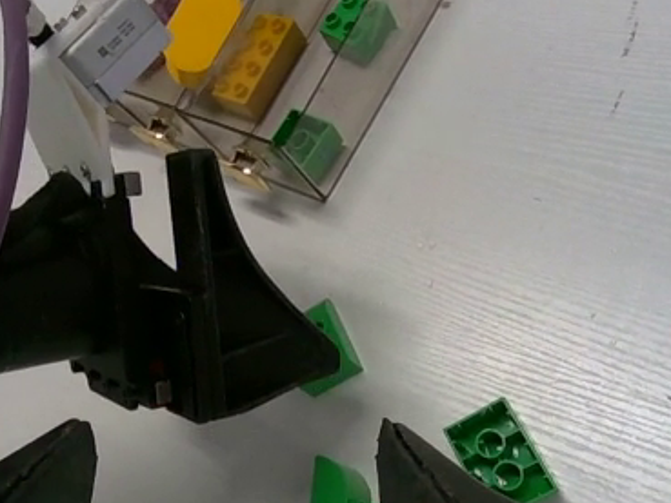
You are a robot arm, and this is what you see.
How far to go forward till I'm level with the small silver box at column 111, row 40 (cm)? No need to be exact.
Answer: Around 16 cm.
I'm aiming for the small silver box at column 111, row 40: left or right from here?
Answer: Left.
